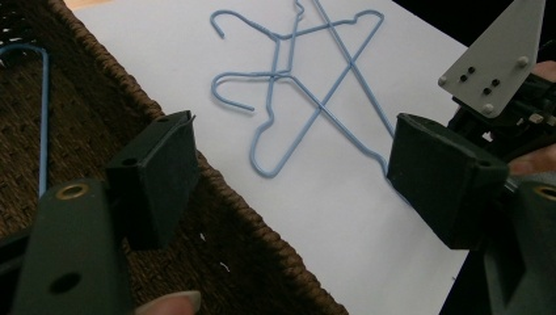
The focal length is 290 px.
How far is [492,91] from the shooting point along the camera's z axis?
0.19 metres

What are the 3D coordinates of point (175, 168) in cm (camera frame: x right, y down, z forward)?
(-3.3, 0.4, 9.1)

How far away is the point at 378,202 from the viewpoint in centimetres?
28.3

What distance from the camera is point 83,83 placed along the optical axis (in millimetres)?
242

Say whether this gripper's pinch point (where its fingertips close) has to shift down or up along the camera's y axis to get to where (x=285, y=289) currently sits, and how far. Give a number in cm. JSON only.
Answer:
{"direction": "down", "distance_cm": 6.1}

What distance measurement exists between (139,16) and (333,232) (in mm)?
351

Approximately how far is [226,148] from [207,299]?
0.13 metres

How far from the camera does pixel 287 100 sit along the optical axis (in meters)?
0.33

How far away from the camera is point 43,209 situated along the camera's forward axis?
65 millimetres

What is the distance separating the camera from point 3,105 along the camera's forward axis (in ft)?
0.82

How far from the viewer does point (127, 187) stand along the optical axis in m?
0.07

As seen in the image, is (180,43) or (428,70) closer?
(180,43)

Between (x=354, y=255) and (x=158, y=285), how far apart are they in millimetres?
159

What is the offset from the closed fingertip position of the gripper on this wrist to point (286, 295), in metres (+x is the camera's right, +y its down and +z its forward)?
(-0.001, 0.065, 0.017)

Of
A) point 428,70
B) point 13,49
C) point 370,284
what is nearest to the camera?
point 370,284

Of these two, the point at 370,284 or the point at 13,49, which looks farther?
the point at 13,49

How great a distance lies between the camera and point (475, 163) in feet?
0.24

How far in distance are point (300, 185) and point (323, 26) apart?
0.28 metres

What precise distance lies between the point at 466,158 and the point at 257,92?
27.7 centimetres

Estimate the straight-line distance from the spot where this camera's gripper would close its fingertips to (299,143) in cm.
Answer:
19.6

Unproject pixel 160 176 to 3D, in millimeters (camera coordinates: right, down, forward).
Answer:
(-33, 5, 81)

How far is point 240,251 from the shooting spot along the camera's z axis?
5.71 inches

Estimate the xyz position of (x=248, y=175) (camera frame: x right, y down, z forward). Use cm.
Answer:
(-2.8, 1.7, 26.9)

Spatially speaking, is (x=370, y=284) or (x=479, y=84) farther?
(x=370, y=284)

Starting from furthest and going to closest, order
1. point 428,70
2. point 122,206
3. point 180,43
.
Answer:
1. point 428,70
2. point 180,43
3. point 122,206

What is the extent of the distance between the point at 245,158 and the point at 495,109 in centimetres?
20.1

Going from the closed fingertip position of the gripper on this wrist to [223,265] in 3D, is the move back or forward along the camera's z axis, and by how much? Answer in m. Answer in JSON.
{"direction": "forward", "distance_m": 0.100}
